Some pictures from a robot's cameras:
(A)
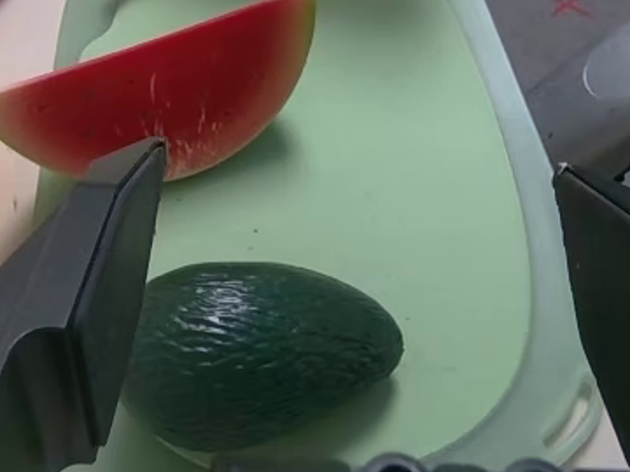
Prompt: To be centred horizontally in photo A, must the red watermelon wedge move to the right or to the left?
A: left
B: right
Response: B

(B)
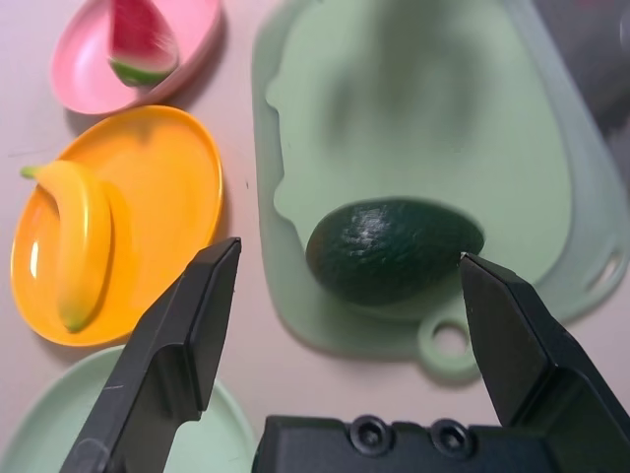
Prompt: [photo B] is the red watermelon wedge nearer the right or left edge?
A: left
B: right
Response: A

